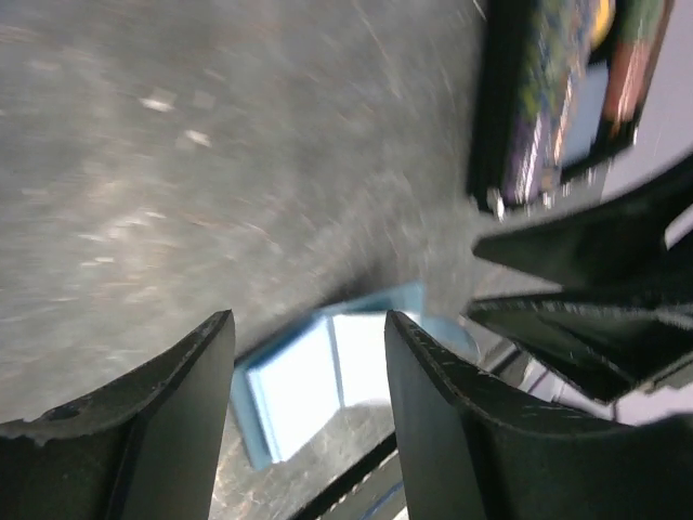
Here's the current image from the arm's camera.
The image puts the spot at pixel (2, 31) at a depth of 15.7 cm.
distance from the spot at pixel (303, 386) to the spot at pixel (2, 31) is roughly 25.8 cm
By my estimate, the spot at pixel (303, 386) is 32.9 cm from the camera.
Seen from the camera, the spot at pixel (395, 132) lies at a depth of 32.3 cm.
